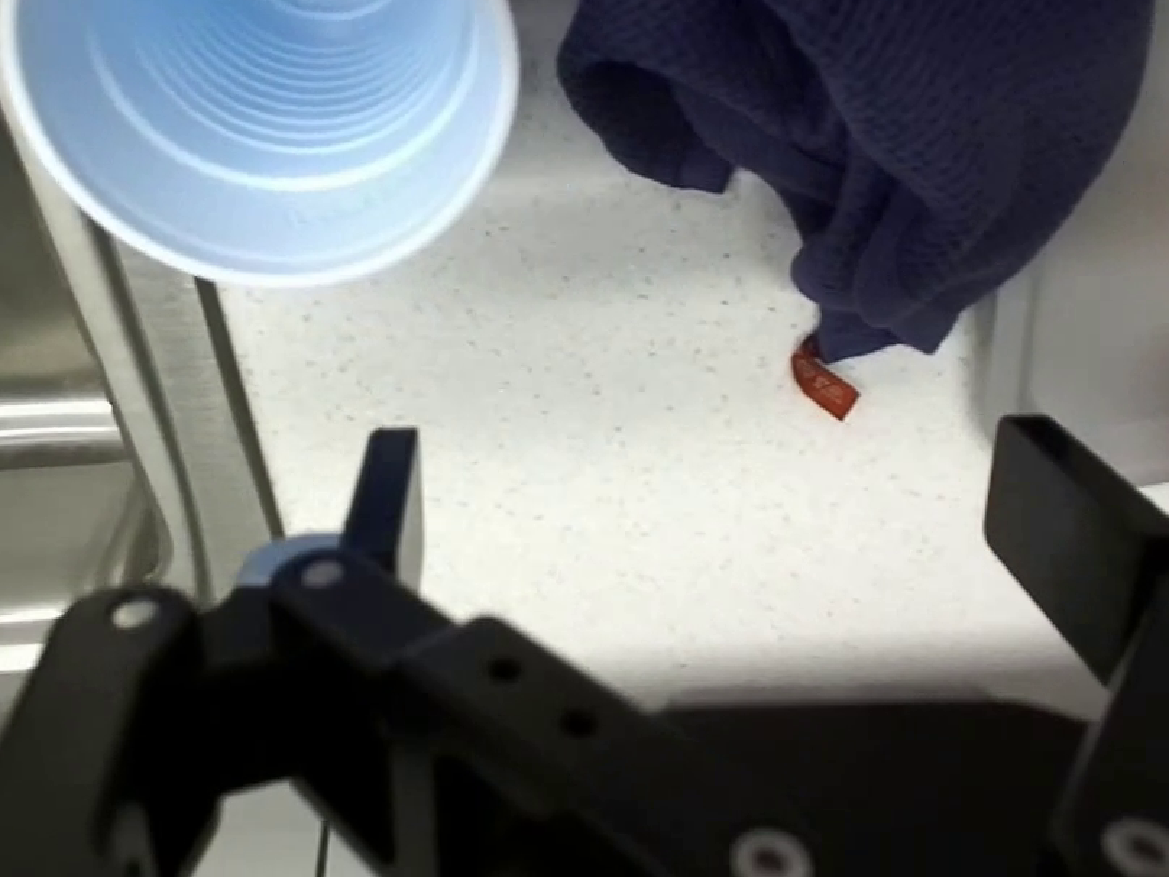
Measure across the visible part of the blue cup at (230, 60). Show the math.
Real size ≈ 9.3 cm
Endpoints: (0, 60), (517, 60)
Size in pixels = 517 − 0 = 517 px
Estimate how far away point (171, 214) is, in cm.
22.3
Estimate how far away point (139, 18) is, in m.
0.232
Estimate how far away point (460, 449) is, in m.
0.412
